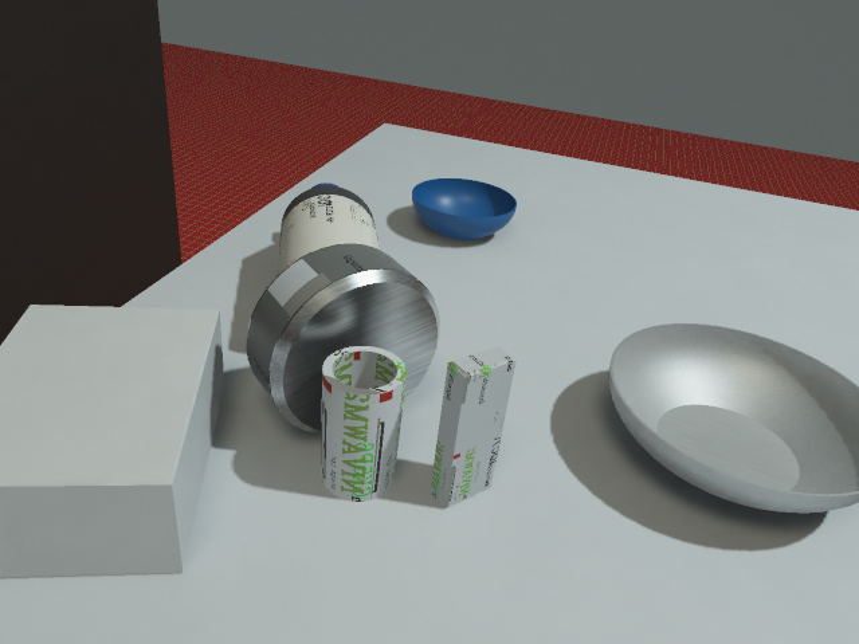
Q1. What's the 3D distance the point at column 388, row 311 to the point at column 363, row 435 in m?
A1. 0.057

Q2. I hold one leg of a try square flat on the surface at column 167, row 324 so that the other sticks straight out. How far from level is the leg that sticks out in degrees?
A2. 90

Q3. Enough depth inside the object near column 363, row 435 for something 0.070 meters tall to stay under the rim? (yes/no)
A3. no

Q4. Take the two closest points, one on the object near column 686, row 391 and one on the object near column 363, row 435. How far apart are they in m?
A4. 0.100

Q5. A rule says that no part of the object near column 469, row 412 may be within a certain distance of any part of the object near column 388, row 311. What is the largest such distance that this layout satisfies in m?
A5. 0.046

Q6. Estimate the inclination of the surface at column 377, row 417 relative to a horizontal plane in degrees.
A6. 90

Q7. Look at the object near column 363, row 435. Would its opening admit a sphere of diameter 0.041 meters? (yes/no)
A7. no

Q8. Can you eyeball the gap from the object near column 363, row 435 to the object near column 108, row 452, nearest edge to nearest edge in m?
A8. 0.048

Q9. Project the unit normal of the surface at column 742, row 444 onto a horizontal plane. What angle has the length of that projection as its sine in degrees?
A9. 0

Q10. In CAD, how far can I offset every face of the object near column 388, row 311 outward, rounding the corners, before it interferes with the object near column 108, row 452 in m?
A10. 0.015

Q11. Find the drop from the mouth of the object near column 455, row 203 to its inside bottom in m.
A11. 0.025

